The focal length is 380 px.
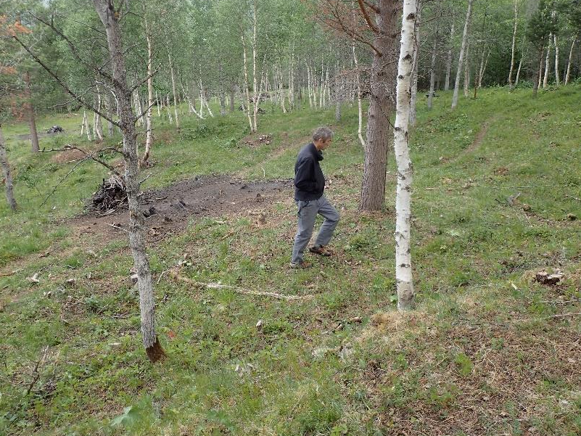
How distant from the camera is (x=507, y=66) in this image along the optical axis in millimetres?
40020

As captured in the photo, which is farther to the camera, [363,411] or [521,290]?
[521,290]

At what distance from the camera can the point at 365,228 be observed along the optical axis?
347 inches

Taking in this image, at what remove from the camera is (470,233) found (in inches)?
324

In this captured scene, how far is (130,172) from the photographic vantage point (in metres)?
4.71

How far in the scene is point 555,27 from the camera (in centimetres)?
2261

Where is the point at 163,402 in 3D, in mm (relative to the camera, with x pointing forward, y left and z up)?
(4686, 1599, -2321)

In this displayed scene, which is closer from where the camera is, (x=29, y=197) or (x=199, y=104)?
(x=29, y=197)

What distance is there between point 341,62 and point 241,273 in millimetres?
25523

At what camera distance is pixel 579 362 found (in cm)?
373

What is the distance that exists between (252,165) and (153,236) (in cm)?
954

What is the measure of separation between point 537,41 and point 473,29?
6088mm

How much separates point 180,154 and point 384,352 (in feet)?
67.5

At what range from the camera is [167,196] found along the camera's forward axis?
577 inches

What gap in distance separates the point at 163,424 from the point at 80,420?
1518 millimetres

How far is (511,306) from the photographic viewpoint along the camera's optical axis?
483cm

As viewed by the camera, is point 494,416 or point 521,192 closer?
point 494,416

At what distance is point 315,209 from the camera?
6.97m

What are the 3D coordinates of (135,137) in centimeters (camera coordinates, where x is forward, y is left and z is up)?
(482, 203, 106)

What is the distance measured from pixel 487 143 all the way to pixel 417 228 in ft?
36.7

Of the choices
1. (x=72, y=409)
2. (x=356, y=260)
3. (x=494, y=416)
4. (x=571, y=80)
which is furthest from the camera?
(x=571, y=80)

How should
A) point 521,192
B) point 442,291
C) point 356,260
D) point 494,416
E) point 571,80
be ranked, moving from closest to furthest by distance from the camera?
point 494,416
point 442,291
point 356,260
point 521,192
point 571,80

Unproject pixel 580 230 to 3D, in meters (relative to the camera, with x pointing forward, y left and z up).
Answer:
(8.01, -5.95, -0.25)
